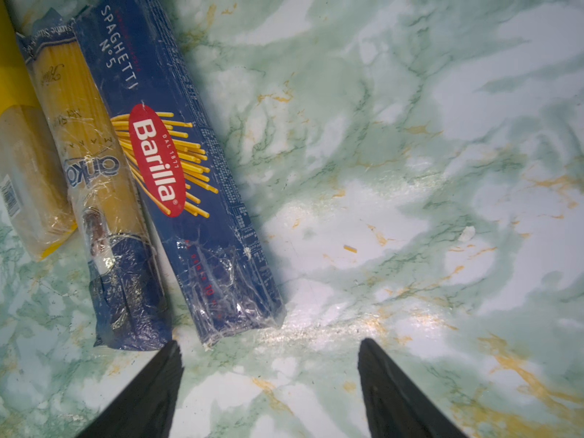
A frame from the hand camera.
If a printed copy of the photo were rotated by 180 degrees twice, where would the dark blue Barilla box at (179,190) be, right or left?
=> left
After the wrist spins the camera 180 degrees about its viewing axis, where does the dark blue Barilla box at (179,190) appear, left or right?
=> right
